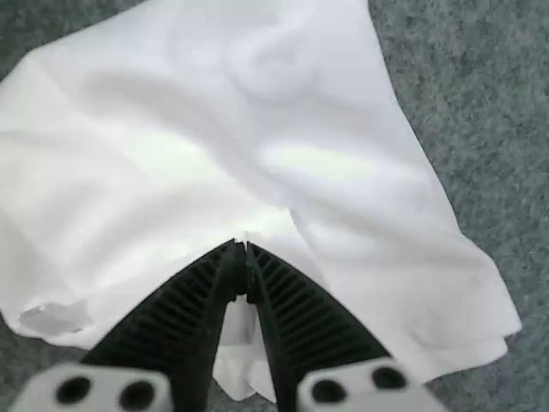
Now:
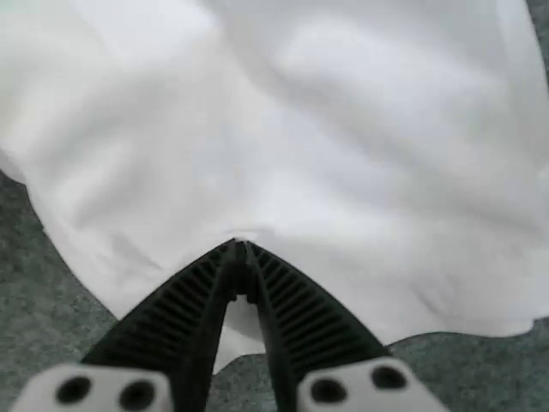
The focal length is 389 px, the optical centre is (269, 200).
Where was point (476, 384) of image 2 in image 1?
out of view
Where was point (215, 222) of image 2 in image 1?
hidden
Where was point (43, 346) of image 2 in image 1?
out of view
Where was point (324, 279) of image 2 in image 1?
hidden
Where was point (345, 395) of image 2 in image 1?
on the gripper
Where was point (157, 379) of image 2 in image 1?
on the gripper
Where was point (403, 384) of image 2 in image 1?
on the gripper
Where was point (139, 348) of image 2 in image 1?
on the gripper
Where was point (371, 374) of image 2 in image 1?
on the gripper
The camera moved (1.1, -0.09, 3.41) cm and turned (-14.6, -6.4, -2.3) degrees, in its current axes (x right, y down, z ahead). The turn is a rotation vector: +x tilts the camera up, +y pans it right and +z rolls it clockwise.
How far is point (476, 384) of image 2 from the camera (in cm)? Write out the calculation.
In image 1: out of view, so can't triangulate
Depth by eye ≈ 18.6 cm
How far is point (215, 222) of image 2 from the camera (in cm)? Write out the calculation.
In image 1: hidden, so can't triangulate
Depth by eye ≈ 14.9 cm
